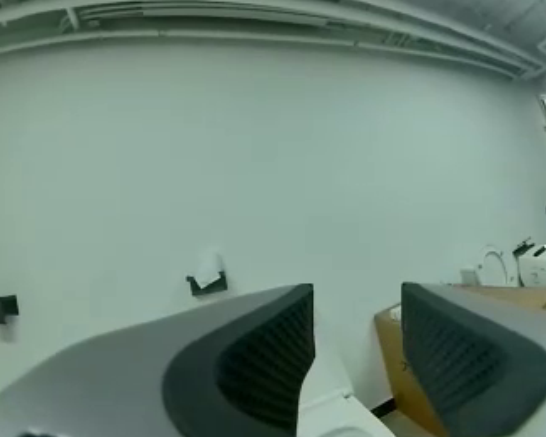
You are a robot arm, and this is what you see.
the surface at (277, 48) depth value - 5.0 ft
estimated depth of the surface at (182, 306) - 4.3 ft
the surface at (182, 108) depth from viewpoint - 4.6 ft
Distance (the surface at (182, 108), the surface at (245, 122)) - 1.2 ft
